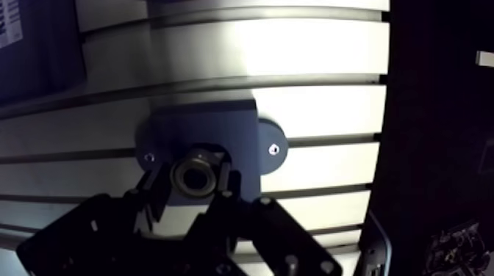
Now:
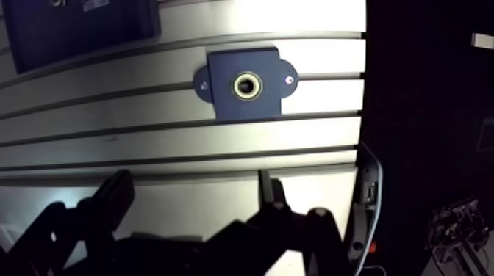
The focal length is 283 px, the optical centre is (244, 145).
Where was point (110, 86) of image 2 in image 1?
[39, 146]
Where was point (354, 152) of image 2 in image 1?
[358, 231]
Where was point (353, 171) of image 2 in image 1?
[355, 255]
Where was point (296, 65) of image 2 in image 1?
[284, 126]
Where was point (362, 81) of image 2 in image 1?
[376, 144]
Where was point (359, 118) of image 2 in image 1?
[368, 192]
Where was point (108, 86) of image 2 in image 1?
[36, 145]
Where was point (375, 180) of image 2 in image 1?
[382, 262]
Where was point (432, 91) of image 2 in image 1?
[435, 114]
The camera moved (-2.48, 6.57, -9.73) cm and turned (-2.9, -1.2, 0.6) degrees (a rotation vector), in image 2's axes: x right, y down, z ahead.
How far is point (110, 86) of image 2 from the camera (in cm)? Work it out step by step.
In image 1: (39, 146)
Lens distortion: too large to triangulate
Estimated depth: about 31.9 cm
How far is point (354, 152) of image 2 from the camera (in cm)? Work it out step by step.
In image 1: (358, 231)
Lens distortion: too large to triangulate
Estimated depth: about 36.6 cm
